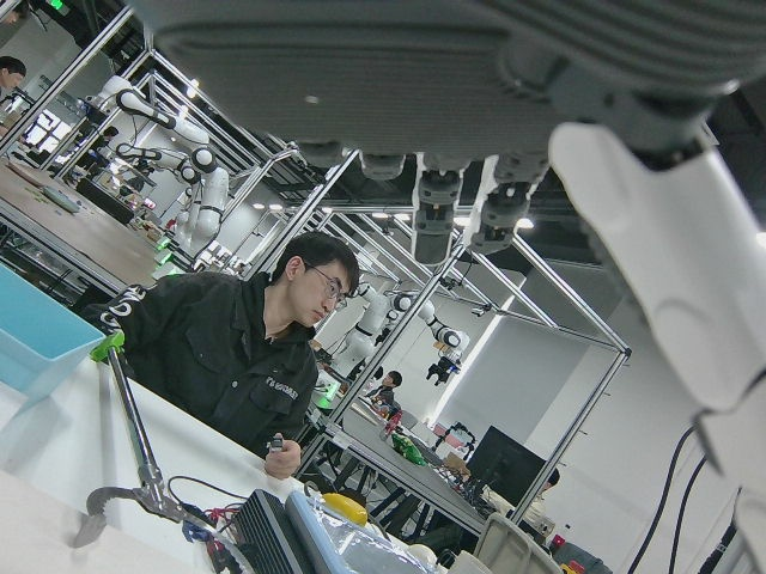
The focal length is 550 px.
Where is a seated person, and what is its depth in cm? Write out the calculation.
Location: (238, 348)
Edges: (120, 296), (315, 360)
Size in pixels = sqrt((315 - 120)^2 + (360 - 296)^2) = 205 px
Actual size ≈ 49.5 cm
Depth = focal length * actual size / size in pixels = 550 * 49.5 / 205 = 132.8 cm
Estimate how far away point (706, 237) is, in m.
0.083
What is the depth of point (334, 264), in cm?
130.3
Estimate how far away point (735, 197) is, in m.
0.083
